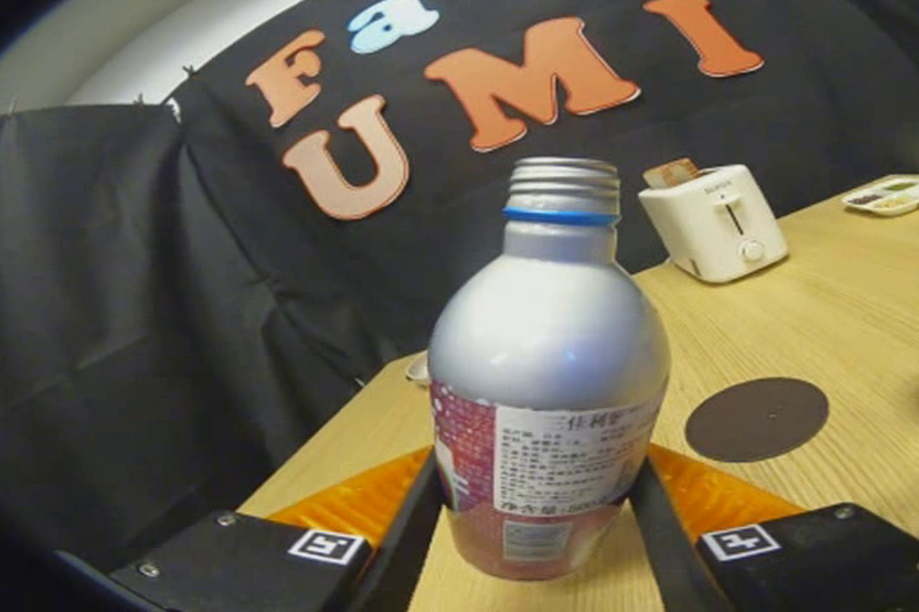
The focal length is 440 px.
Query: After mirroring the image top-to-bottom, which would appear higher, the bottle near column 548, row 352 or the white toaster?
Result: the bottle
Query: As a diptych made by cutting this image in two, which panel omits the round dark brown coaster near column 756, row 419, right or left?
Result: left
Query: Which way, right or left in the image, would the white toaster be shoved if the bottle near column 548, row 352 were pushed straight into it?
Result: right
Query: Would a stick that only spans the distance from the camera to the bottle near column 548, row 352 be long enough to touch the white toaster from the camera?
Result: no
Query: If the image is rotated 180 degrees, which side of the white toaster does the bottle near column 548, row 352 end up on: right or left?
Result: right
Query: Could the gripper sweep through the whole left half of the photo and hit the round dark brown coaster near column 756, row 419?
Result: no
